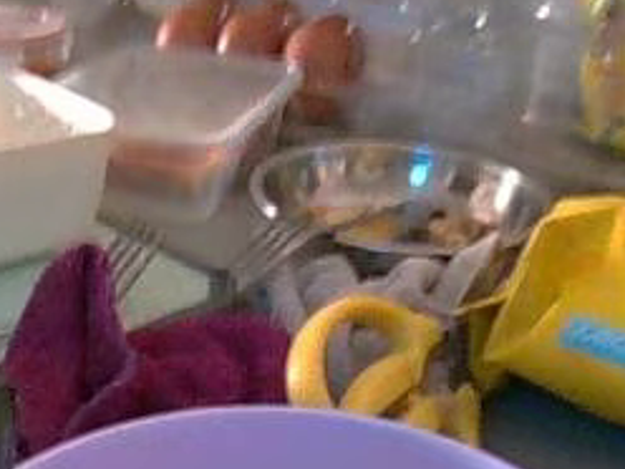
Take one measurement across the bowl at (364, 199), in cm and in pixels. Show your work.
Physical span ≈ 13.8 cm
Edges: (253, 199), (550, 199)
Span in the image = 550 − 253 = 297 px
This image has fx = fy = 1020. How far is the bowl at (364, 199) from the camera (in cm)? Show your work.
Distance = focal length × physical span ÷ span in the image = 1020 × 13.8 ÷ 297 = 47.4 cm
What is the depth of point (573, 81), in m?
0.61
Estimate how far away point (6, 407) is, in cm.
9.8
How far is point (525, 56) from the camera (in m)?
0.63
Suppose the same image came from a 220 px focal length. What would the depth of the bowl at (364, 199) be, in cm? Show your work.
Distance = focal length × physical span ÷ span in the image = 220 × 13.8 ÷ 297 = 10.2 cm
